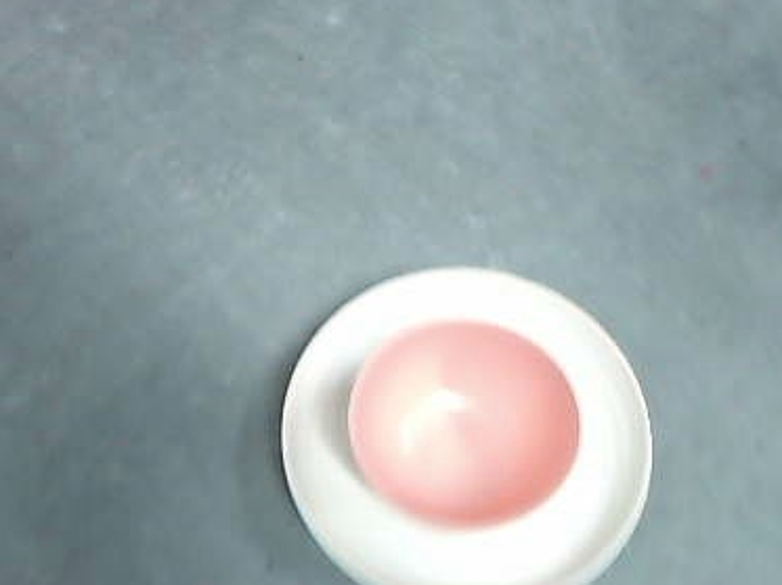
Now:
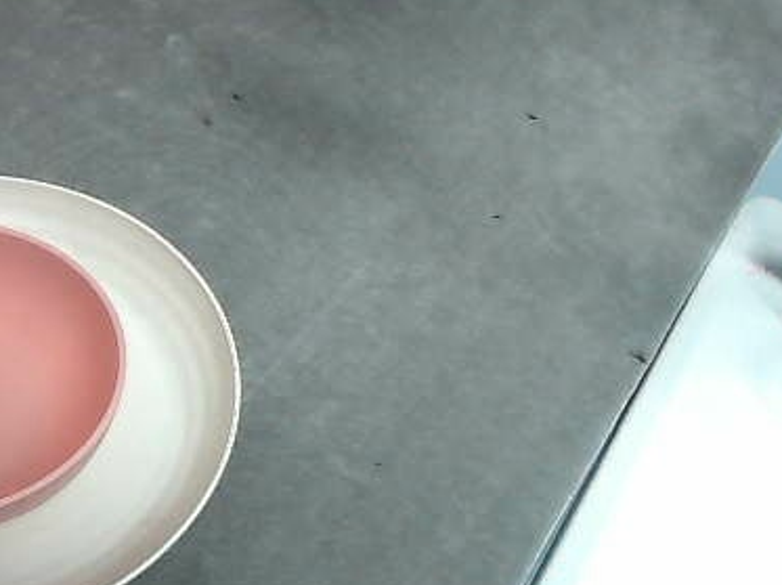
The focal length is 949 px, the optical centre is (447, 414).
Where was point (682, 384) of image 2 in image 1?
out of view
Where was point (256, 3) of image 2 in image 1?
[568, 222]
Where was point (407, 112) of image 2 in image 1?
[690, 336]
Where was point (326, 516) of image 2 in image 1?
out of view
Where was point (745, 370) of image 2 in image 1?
out of view
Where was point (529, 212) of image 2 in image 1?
out of view
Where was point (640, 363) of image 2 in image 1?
out of view
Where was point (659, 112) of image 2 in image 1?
out of view
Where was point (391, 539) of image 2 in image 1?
out of view
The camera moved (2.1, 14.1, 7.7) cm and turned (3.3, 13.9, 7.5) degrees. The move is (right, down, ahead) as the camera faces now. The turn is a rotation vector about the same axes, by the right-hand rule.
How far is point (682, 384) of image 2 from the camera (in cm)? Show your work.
In image 1: out of view, so can't triangulate
Depth ≈ 47.7 cm
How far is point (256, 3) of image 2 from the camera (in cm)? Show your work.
In image 1: (568, 222)
Lens distortion: small
Without the rotation = (568, 222) rotated by (-3.3, -13.9, -7.5) degrees = (315, 279)
Parallax in y = 279 - 3 = 276 px
Pixels from centre = 279 - 414 = -135 px
Depth = (focal length × move down - pixels from centre × move ahead) / parallax = (949 × 14.1 - (-135) × 7.7) / 276 = (13380.9 - (-1039.5)) / 276 = 14420.4 / 276 = 52.2 cm
